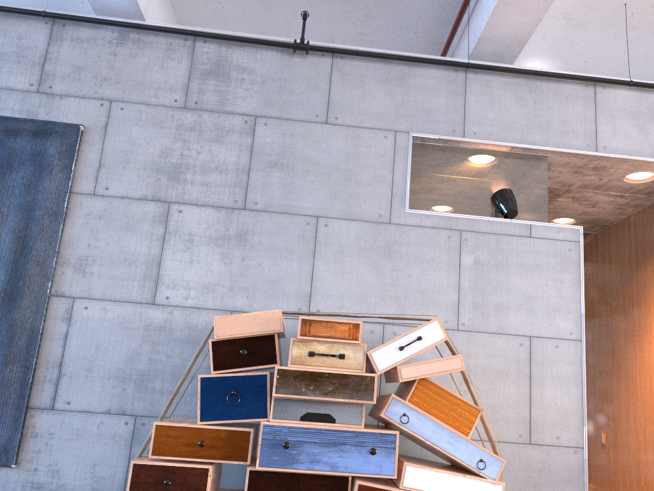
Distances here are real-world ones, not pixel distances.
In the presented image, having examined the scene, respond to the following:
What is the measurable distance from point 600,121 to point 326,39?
2475 millimetres

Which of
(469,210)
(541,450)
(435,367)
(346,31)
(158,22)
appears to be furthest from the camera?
(346,31)

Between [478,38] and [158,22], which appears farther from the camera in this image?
[158,22]

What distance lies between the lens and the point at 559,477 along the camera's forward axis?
3633mm

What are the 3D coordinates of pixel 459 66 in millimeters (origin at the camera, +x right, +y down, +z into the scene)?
(792, -1396, 4137)

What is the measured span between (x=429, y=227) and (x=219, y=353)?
5.66 feet

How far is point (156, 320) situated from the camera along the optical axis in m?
3.64

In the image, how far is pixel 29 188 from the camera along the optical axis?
371 centimetres

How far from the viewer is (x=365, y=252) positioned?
12.6 feet

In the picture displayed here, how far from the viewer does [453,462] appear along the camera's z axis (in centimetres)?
312

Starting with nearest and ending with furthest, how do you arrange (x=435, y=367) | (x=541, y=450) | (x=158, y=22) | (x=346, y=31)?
(x=435, y=367)
(x=541, y=450)
(x=158, y=22)
(x=346, y=31)

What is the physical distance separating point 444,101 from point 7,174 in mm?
3037

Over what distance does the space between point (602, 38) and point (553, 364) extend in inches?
114

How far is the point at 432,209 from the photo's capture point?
4.08m

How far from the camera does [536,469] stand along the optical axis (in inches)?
143

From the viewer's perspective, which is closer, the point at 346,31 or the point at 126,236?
the point at 126,236

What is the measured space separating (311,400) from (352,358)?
300 mm

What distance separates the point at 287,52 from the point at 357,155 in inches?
37.0

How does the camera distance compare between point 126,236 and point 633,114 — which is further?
point 633,114

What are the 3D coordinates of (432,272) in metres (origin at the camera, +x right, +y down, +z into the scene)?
(0.55, 0.10, 3.86)

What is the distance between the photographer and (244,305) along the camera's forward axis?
3.70 metres

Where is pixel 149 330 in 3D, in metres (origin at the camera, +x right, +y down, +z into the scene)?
(-1.29, 0.47, 3.62)

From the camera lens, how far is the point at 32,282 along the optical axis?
11.7 feet
